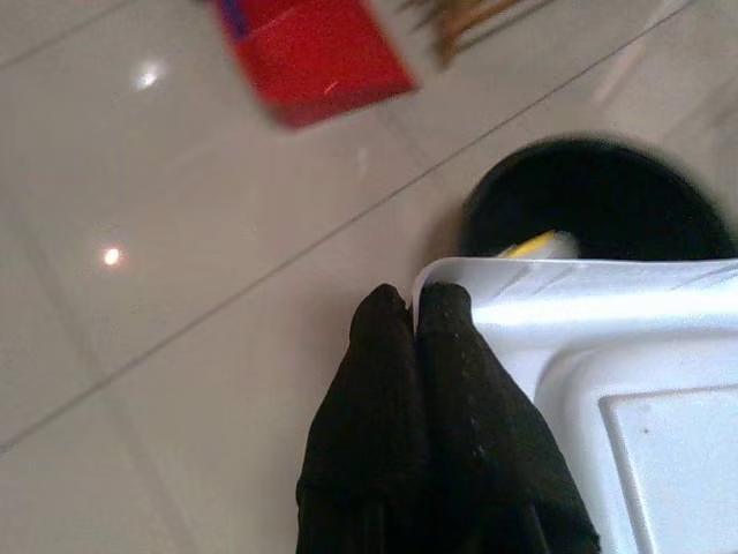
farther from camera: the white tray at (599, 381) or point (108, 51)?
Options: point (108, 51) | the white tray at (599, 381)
point (108, 51)

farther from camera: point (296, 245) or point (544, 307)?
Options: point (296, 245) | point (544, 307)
point (296, 245)

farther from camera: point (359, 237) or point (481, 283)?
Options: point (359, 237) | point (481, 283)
point (359, 237)

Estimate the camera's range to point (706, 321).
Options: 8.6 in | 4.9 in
4.9 in

